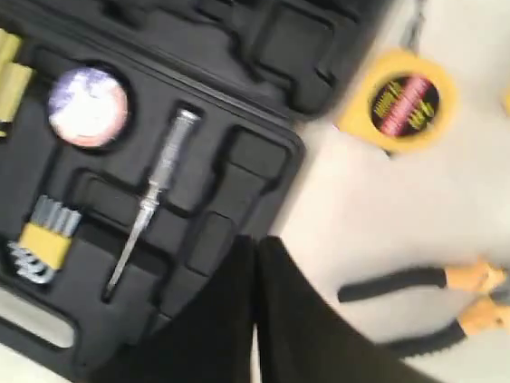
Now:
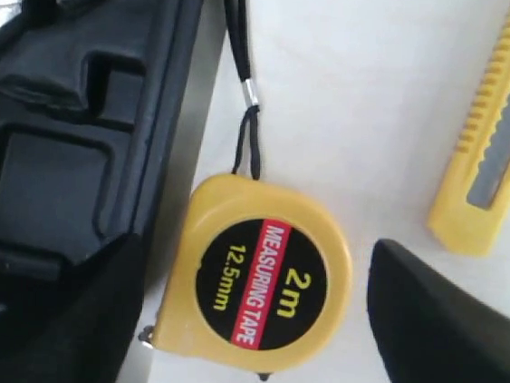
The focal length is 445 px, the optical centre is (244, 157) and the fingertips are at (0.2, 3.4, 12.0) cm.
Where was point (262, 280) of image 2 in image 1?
[404, 103]
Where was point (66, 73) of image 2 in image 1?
out of view
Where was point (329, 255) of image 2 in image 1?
[444, 97]
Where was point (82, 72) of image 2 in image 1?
out of view
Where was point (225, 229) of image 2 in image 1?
[392, 76]
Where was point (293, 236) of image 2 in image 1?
[427, 85]
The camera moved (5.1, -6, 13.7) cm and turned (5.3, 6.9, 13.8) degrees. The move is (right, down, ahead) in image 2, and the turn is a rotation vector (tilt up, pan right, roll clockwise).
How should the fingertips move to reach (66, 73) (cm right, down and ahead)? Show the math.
Match in image 1: out of view, so can't triangulate
Estimated depth ≈ 14.0 cm
Right of the camera = (x - centre x) · depth / focal length = (66 - 244) · 14.0 / 445 = -5.6 cm
Down from the camera = (y - centre y) · depth / focal length = (73 - 157) · 14.0 / 445 = -2.6 cm
From the fingertips = (right, down, depth) - fingertips = (-5.6, -2.6, 14.0) - (0.2, 3.4, 12.0) = (-5.8, -6.0, 2.0) cm
Would the fingertips close on that exact spot? no
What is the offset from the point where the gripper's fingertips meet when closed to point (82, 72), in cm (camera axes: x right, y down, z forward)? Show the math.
Match in image 1: out of view, so can't triangulate
Estimated depth ≈ 13.9 cm
Right of the camera = (x - centre x) · depth / focal length = (82 - 244) · 13.9 / 445 = -5.1 cm
Down from the camera = (y - centre y) · depth / focal length = (72 - 157) · 13.9 / 445 = -2.7 cm
From the fingertips = (right, down, depth) - fingertips = (-5.1, -2.7, 13.9) - (0.2, 3.4, 12.0) = (-5.3, -6.1, 1.9) cm
Would the fingertips close on that exact spot? no
